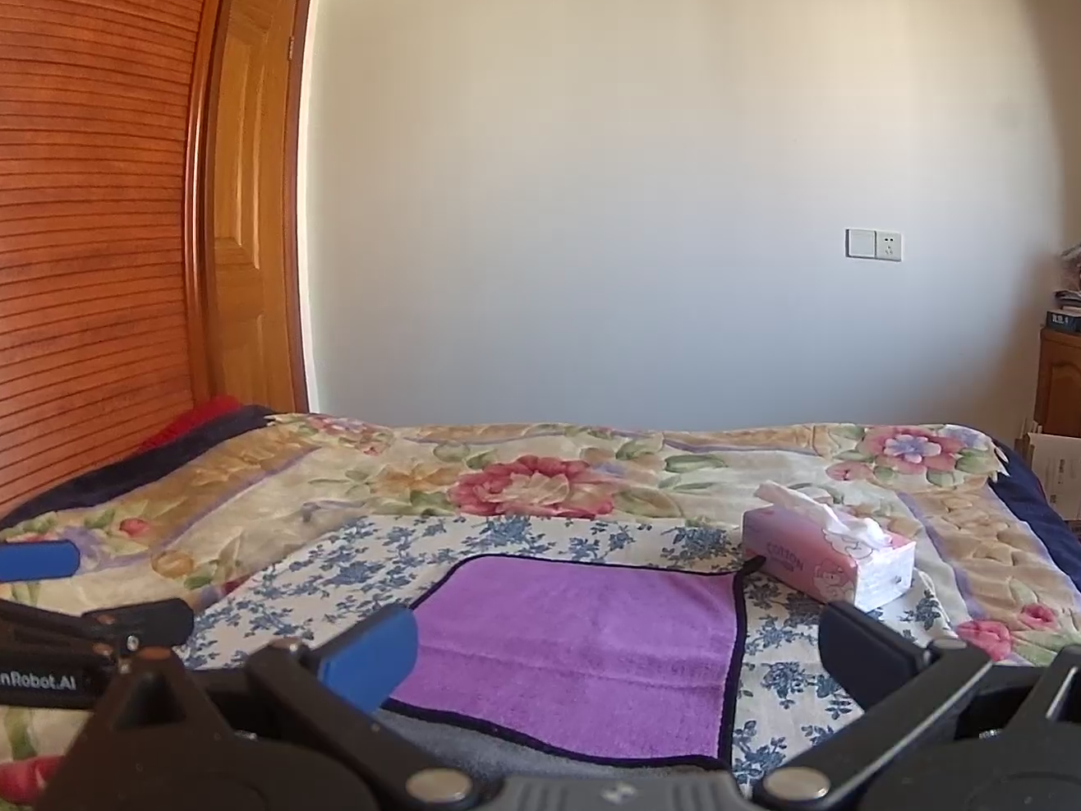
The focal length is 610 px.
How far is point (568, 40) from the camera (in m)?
1.60
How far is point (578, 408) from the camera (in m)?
1.94
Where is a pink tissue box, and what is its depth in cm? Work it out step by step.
Location: (825, 564)
Edges: (816, 598), (831, 531)
Apparent span = √((831 - 816)² + (598 - 531)²) = 69 px
Real span ≈ 6.2 cm
Depth = focal length × real span / apparent span = 610 × 6.2 / 69 = 54.8 cm
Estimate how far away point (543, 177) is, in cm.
174.7
